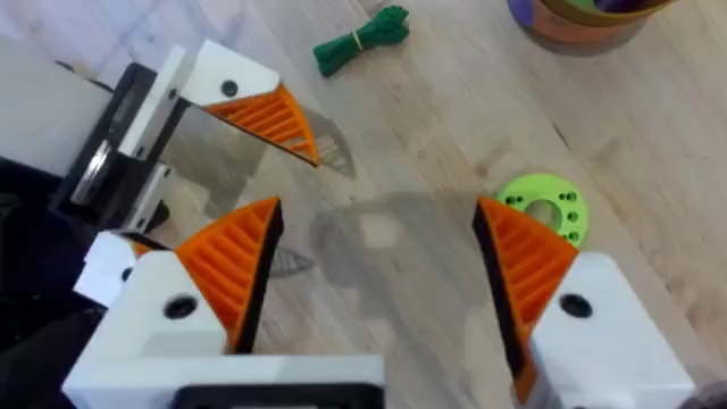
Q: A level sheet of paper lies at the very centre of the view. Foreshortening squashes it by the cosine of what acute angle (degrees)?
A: 5°.
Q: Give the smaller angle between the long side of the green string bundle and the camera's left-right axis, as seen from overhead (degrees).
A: 26°.
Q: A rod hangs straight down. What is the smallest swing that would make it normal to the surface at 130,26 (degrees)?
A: 0°.
